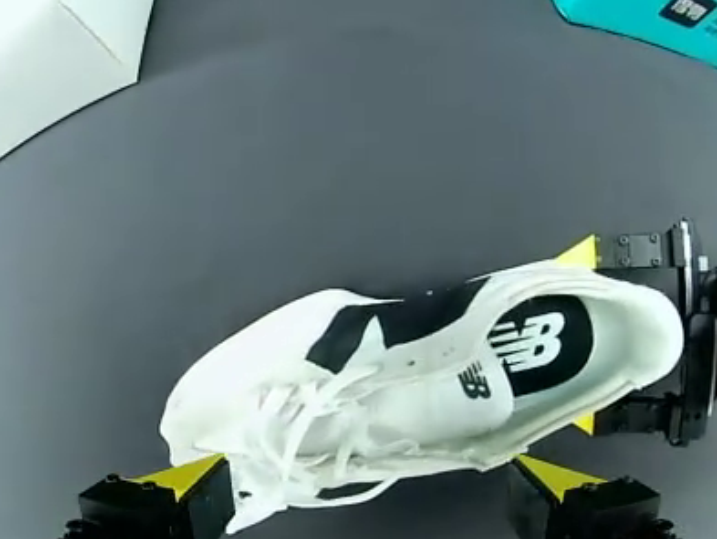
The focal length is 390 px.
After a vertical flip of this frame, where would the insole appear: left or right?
right
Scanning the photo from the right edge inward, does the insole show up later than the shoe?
no
